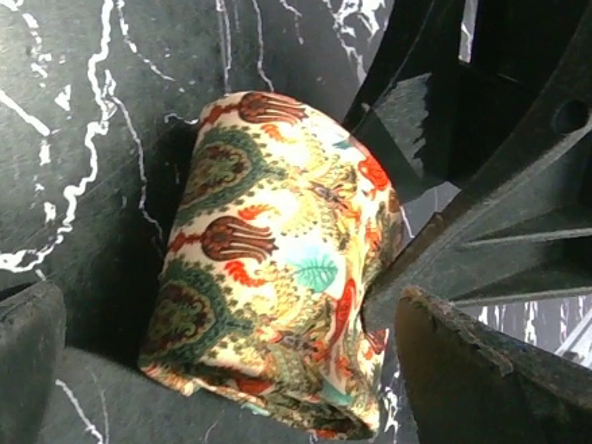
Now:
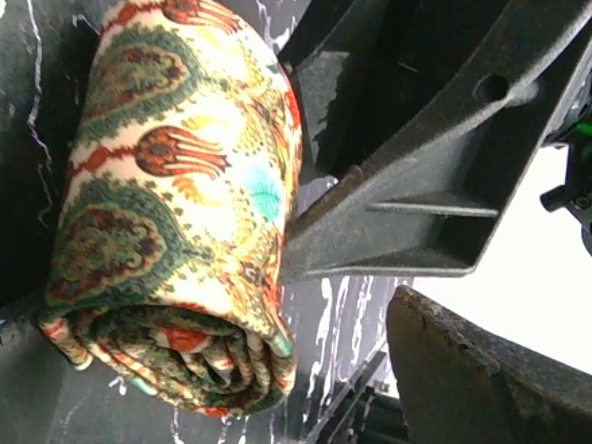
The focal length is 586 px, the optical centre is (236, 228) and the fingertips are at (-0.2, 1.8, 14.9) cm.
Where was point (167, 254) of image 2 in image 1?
[214, 326]
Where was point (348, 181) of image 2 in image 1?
[429, 230]
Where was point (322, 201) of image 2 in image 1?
[406, 253]
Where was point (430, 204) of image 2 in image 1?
[531, 233]
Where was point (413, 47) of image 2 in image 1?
[510, 56]
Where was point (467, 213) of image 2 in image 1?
[578, 234]
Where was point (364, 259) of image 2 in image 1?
[471, 292]
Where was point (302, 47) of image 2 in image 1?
[378, 83]
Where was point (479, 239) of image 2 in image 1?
out of view
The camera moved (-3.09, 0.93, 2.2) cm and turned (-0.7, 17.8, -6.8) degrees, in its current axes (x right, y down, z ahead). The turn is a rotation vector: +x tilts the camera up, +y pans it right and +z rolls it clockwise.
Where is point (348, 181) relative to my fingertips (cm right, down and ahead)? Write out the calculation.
Match in image 1: (429, 230)
Lens distortion: small
Without the rotation = (429, 230) rotated by (0.7, -17.8, 6.8) degrees = (240, 234)
Disparity in x = 240 - 348 = -108 px
Pixels from centre = 240 - 236 = 4 px
Depth = (focal length * move right - pixels from centre * move ahead) / disparity = (586 * (-3.09) - 4 * 2.2) / (-108) = (-1810.74 - 8.8) / (-108) = -1819.54 / (-108) = 16.8 cm
Right of the camera = (x - centre x) * depth / focal length = (348 - 236) * 16.8 / 586 = 3.2 cm
Down from the camera = (y - centre y) * depth / focal length = (181 - 228) * 16.8 / 586 = -1.3 cm
From the fingertips = (right, down, depth) - fingertips = (3.2, -1.3, 16.8) - (-0.2, 1.8, 14.9) = (3.4, -3.1, 1.9) cm
If I closed now, would that point be between the fingertips? no
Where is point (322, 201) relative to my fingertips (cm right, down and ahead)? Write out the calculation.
Match in image 1: (406, 253)
Lens distortion: small
Without the rotation = (406, 253) rotated by (0.7, -17.8, 6.8) degrees = (216, 254)
Disparity in x = 216 - 322 = -106 px
Pixels from centre = 216 - 236 = -20 px
Depth = (focal length * move right - pixels from centre * move ahead) / disparity = (586 * (-3.09) - (-20) * 2.2) / (-106) = (-1810.74 - (-44)) / (-106) = -1766.74 / (-106) = 16.7 cm
Right of the camera = (x - centre x) * depth / focal length = (322 - 236) * 16.7 / 586 = 2.5 cm
Down from the camera = (y - centre y) * depth / focal length = (201 - 228) * 16.7 / 586 = -0.8 cm
From the fingertips = (right, down, depth) - fingertips = (2.5, -0.8, 16.7) - (-0.2, 1.8, 14.9) = (2.7, -2.6, 1.8) cm
If I closed now, would that point be between the fingertips? no
